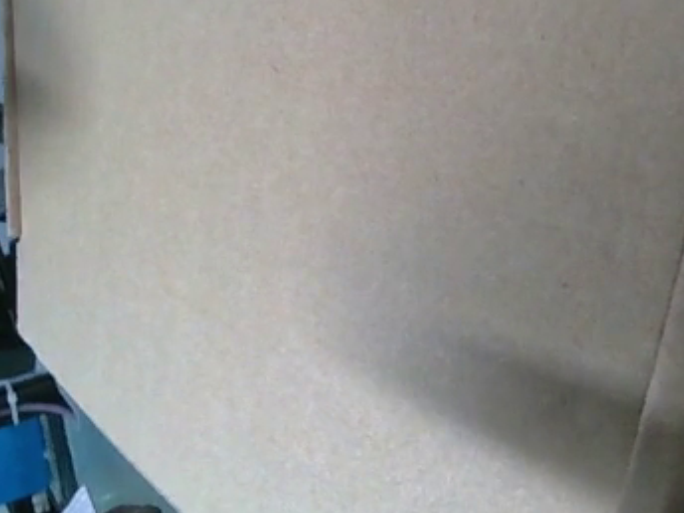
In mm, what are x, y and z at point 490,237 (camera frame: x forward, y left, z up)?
(98, -19, 2)

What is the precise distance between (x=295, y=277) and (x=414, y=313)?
2.9 cm

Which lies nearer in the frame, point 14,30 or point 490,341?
point 490,341

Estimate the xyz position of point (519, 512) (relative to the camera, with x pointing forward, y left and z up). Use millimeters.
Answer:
(98, -23, -33)

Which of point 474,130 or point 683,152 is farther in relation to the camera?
point 474,130

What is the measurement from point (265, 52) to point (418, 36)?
0.036 m

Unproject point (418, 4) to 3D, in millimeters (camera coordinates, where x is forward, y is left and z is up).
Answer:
(104, -10, 34)

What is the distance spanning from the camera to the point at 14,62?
223mm

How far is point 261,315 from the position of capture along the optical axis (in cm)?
14.0

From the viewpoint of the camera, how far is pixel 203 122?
0.488 feet

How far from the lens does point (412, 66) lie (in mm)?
105

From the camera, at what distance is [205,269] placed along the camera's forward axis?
0.505ft

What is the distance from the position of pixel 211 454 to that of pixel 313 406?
4.0 cm

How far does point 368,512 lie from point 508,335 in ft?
0.143

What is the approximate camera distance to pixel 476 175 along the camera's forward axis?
0.323 feet

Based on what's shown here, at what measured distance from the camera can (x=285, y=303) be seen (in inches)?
5.27

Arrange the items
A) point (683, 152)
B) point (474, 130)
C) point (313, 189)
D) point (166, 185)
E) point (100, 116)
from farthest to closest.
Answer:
1. point (100, 116)
2. point (166, 185)
3. point (313, 189)
4. point (474, 130)
5. point (683, 152)

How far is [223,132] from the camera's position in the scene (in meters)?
0.144

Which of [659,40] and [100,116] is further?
[100,116]

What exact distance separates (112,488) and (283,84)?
66.7 cm

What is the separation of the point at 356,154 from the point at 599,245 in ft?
0.141

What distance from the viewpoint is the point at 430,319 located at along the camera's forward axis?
0.352 feet

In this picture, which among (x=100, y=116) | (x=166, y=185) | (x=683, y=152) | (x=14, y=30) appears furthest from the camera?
(x=14, y=30)
